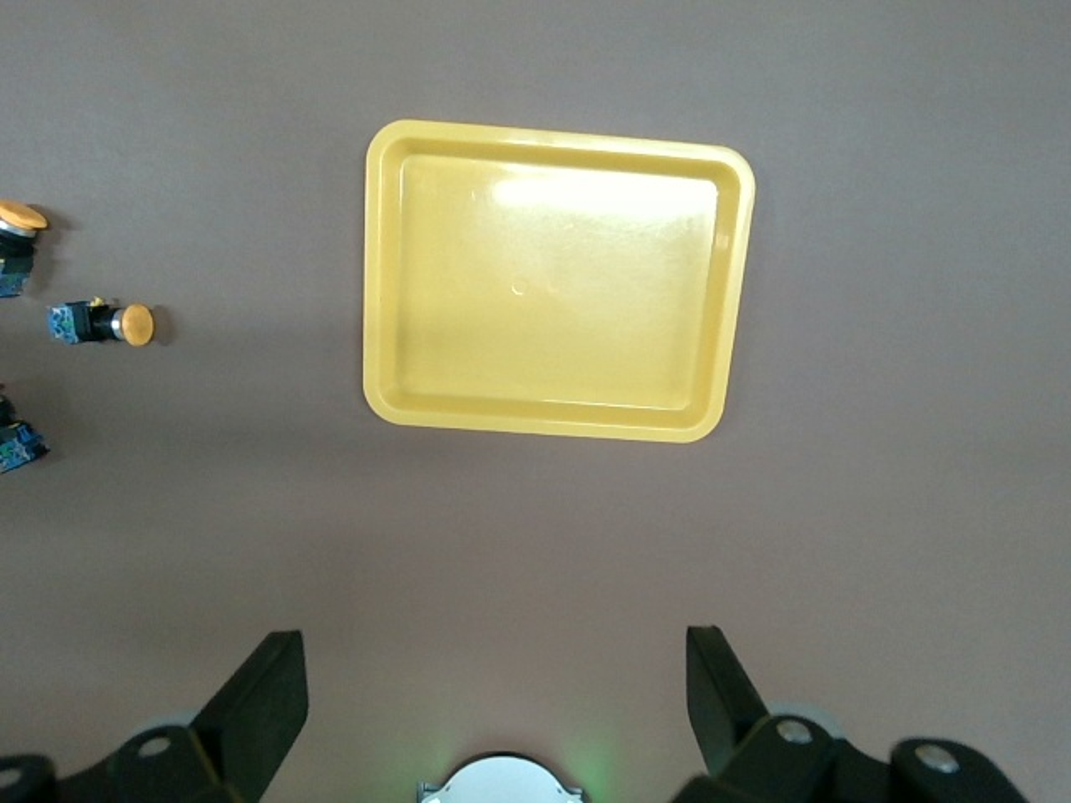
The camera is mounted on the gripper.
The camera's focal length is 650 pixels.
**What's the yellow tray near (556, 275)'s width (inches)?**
13 in or so.

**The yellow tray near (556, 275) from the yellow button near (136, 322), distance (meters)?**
I'd say 0.38 m.

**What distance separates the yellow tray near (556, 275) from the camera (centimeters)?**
The camera is 59 cm from the yellow tray near (556, 275).

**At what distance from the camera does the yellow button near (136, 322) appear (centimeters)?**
57 cm from the camera.

